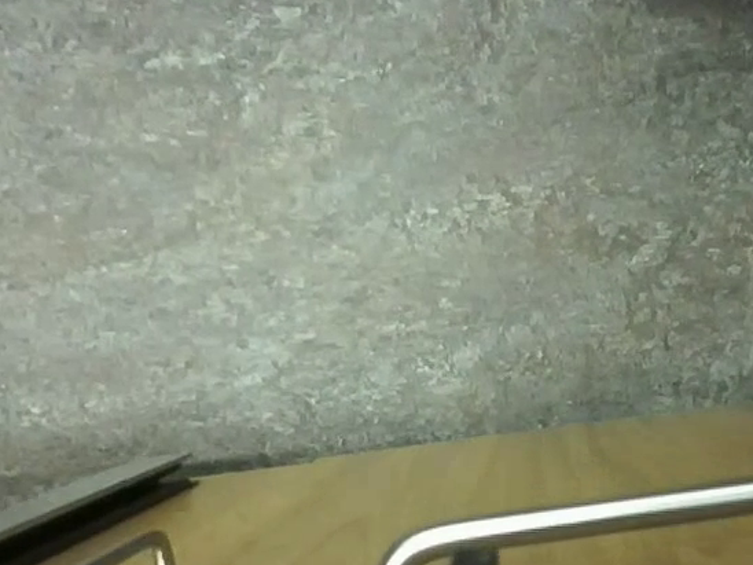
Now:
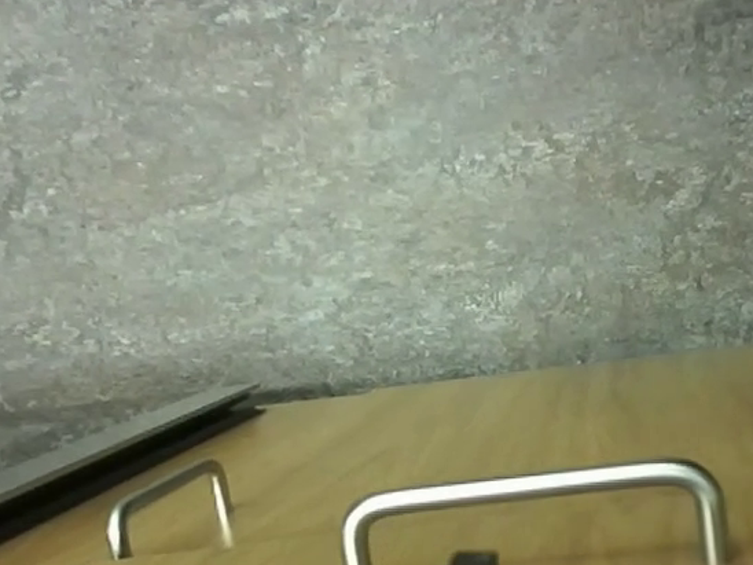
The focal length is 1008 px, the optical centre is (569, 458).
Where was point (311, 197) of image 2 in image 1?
[248, 253]
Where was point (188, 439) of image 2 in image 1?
[106, 518]
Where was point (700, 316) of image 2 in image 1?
[667, 377]
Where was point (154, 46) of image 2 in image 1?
[75, 91]
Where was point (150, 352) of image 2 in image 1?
[64, 422]
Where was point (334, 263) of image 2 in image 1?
[273, 323]
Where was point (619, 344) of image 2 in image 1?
[582, 407]
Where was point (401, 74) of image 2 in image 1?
[348, 124]
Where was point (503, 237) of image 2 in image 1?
[458, 294]
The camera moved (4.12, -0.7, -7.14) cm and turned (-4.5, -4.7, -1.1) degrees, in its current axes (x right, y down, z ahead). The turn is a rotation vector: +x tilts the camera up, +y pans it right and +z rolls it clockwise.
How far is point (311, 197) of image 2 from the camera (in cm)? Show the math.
Same point in image 1: (248, 253)
Lens distortion: small
Corrected for the turn = (248, 253) rotated by (4.5, 4.7, 1.1) degrees = (336, 169)
Disparity in y = 169 - 197 = -28 px
Pixels from centre = 169 - 458 = -289 px
Depth = (focal length * move down - pixels from centre * move ahead) / disparity = (1008 * (-0.7) - (-289) * (-7.14)) / (-28) = (-705.6 - 2063.46) / (-28) = -2769.06 / (-28) = 98.9 cm
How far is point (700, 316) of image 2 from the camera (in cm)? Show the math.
Same point in image 1: (667, 377)
Lens distortion: small
Corrected for the turn = (667, 377) rotated by (4.5, 4.7, 1.1) degrees = (755, 298)
Disparity in x = 755 - 700 = 55 px
Pixels from centre = 755 - 569 = 186 px
Depth = (focal length * move right - pixels from centre * move ahead) / disparity = (1008 * 4.12 - 186 * (-7.14)) / 55 = (4152.96 - (-1328.04)) / 55 = 5481 / 55 = 99.7 cm
